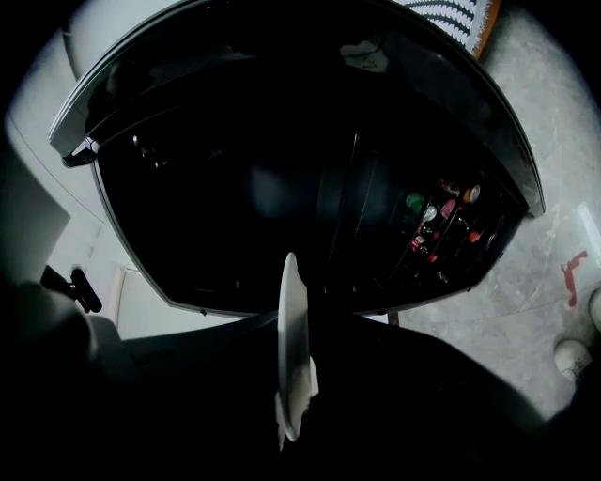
Q1. For this image, determine the depth of the point at (431,258). Give it in millimetres.
A1. 372 millimetres

Q2. Tell me how far into the scene the fridge at (310,170) sits, measured from the camera. Give it in millimetres.
A2. 388 millimetres

Q3. For this image, is the point at (404,224) less than 850 millimetres away from the camera? Answer yes or no.
A3. yes

Q4. what is distance of the point at (383,221) to the camera
Give it in millimetres.
A4. 506 millimetres

Q5. Let me know the depth of the point at (420,322). Give it in millimetres.
A5. 638 millimetres

